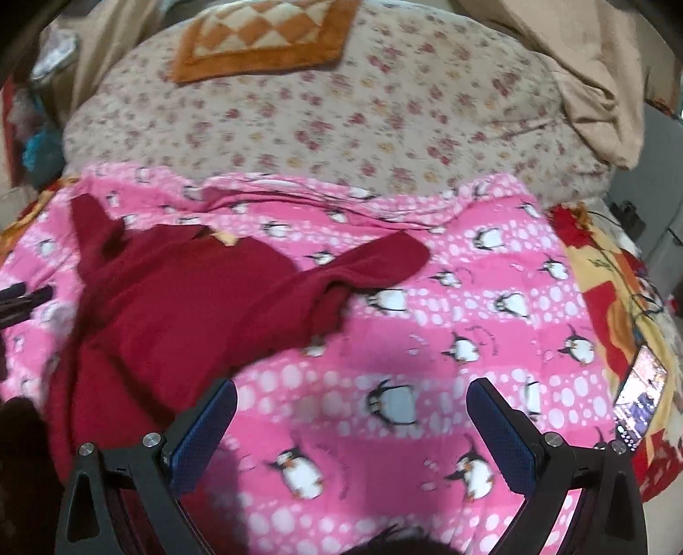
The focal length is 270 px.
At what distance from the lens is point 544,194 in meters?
0.47

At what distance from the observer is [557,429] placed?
0.19 metres

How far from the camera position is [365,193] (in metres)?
0.48

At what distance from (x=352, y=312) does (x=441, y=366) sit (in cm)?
12.3

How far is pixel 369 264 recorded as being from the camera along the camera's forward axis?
373 millimetres

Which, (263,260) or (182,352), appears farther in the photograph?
(263,260)

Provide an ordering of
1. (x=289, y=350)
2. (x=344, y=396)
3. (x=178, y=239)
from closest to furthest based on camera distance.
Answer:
1. (x=344, y=396)
2. (x=289, y=350)
3. (x=178, y=239)

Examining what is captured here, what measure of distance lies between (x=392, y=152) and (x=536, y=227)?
300mm

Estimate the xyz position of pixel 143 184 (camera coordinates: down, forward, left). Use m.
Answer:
(-0.229, 0.486, 0.457)

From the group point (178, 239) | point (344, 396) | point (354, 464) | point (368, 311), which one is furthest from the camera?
point (178, 239)

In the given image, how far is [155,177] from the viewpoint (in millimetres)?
480

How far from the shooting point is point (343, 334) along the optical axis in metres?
0.30

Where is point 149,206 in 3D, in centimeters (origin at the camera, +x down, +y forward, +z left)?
(-17.7, 50.9, 44.7)

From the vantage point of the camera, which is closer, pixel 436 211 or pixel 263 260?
pixel 263 260

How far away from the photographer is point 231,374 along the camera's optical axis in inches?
9.77

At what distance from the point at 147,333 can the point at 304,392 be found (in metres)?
0.21

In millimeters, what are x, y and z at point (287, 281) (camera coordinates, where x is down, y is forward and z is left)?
(4, 291, 58)

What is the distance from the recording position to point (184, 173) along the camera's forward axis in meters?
0.50

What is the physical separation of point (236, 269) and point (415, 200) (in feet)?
1.08

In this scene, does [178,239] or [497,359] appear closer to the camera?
[497,359]

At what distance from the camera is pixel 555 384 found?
0.22 m

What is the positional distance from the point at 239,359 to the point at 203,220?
356 mm

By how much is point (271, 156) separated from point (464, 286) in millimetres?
423
